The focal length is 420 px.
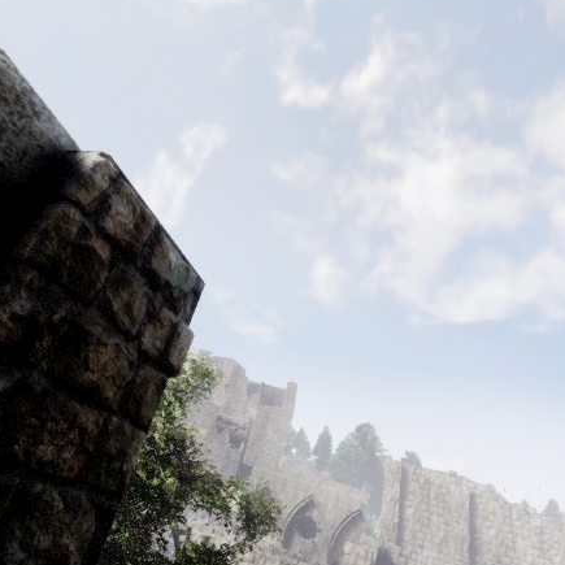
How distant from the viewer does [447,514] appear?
3522cm

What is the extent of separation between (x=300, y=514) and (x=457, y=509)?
12392 mm

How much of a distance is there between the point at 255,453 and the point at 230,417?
642cm

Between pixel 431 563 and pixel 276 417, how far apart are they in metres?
29.3

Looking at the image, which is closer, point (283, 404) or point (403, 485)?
point (403, 485)

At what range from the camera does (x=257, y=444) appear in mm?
59162

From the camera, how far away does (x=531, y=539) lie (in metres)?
33.2

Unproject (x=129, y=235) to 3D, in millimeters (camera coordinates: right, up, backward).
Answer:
(-815, 256, -2153)

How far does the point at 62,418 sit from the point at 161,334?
0.75 meters

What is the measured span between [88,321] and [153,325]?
1.70 ft

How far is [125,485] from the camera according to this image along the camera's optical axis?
7.78 ft

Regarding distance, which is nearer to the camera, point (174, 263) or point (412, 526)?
point (174, 263)

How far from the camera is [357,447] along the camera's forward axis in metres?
74.6

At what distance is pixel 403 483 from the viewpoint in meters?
37.0

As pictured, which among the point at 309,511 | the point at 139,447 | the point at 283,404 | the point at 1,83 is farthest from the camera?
the point at 283,404

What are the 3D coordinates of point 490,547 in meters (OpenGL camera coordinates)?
(15.01, -18.94, -33.64)

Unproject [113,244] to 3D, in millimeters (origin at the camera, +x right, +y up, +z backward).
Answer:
(-854, 198, -2052)

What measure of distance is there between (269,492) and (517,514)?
19.2 m

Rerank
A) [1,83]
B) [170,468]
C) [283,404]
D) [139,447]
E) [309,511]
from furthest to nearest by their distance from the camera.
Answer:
[283,404]
[309,511]
[170,468]
[139,447]
[1,83]

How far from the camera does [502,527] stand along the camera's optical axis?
34.0 m

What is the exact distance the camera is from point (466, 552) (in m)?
33.5

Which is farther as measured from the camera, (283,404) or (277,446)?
(283,404)

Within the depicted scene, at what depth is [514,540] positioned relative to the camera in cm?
3345
